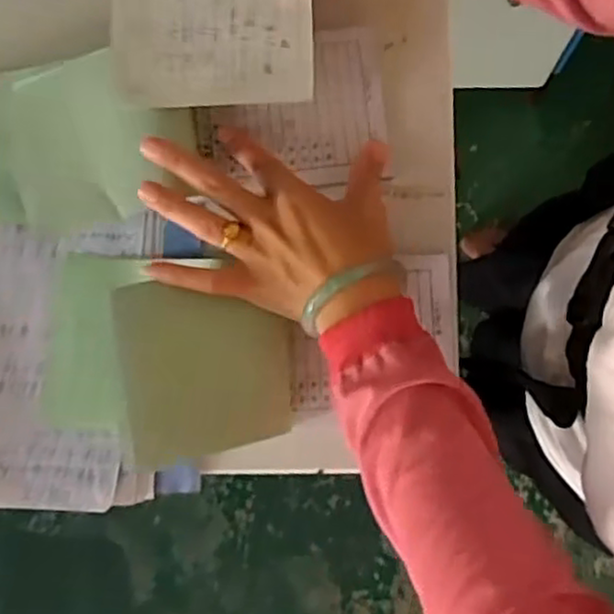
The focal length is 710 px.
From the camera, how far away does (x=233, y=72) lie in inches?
17.11

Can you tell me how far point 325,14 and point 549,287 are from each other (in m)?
0.23

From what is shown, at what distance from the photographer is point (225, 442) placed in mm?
417

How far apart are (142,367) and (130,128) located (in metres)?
0.15

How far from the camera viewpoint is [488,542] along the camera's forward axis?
33.3 cm

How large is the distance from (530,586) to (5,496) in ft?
1.08

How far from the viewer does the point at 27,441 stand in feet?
1.61

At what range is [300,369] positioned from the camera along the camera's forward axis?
0.46m

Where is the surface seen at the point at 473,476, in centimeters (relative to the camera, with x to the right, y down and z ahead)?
(8.2, 8.0, 34.9)

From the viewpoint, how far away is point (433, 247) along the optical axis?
45.7cm

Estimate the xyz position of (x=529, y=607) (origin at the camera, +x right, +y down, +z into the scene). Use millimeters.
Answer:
(98, 127, 316)

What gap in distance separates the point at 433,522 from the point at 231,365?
0.488 feet

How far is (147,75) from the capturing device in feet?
1.47

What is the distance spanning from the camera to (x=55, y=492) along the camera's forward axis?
487 mm

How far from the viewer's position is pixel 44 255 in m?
0.49

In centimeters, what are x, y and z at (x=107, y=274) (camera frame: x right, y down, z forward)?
(-12.8, -2.5, 48.7)
